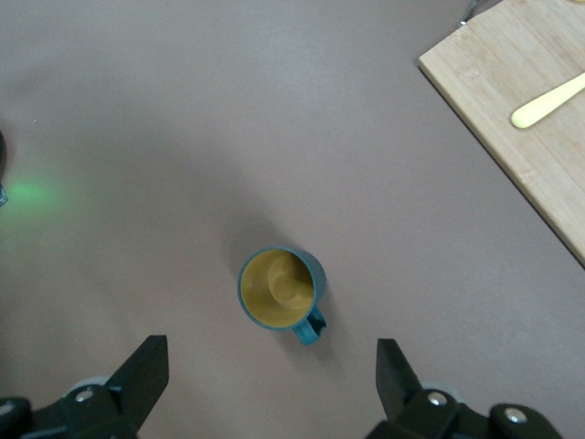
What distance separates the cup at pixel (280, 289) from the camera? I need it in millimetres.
Approximately 438 millimetres.
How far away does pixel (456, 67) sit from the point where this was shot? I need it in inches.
Approximately 16.2 inches.
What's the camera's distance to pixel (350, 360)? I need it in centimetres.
Approximately 42.5 centimetres.
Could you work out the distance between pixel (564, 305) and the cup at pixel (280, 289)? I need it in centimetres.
Approximately 31.6 centimetres.
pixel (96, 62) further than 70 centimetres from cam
No.
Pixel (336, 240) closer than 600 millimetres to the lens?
Yes.
